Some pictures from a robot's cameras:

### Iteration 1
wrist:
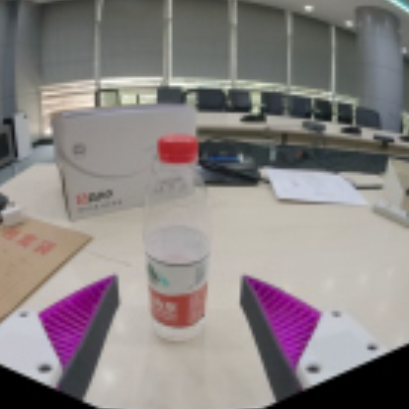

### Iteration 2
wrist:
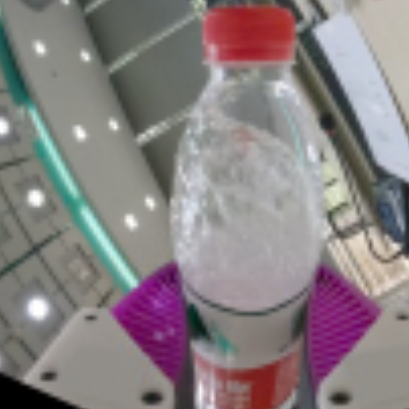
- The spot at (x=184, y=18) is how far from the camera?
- About 507.8 centimetres.
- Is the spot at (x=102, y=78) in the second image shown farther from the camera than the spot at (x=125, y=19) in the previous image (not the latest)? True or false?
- True.
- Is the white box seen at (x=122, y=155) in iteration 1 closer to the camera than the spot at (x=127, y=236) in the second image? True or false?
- True.
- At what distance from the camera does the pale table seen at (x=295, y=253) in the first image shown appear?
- About 44.7 centimetres.
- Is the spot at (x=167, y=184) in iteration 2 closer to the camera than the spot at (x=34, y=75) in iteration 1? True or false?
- False.
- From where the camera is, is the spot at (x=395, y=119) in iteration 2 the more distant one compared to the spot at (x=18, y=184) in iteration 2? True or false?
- False.
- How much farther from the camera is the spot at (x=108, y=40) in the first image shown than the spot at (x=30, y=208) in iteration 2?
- 118.3 centimetres.
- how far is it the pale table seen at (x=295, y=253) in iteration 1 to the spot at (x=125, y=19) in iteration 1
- About 526.1 centimetres.
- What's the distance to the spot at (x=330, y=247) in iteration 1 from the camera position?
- About 46.1 centimetres.
